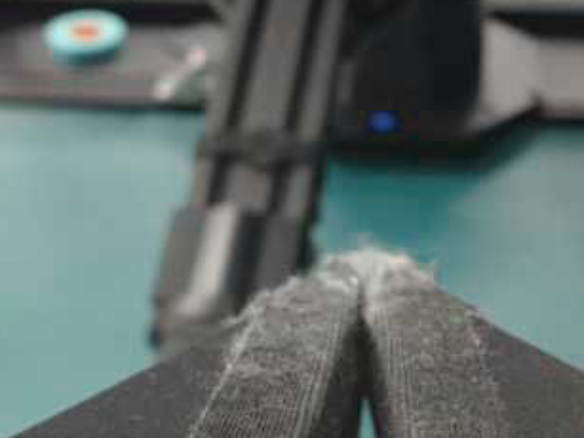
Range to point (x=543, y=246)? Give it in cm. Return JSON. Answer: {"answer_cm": 60.0}
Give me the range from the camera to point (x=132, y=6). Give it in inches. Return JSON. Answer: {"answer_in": 31.6}
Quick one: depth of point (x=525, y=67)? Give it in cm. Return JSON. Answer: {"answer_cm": 71.7}
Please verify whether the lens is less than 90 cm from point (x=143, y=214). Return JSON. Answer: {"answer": true}
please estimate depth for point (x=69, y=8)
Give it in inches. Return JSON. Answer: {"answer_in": 31.7}
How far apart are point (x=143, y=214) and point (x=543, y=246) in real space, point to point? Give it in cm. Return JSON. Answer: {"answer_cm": 19.9}
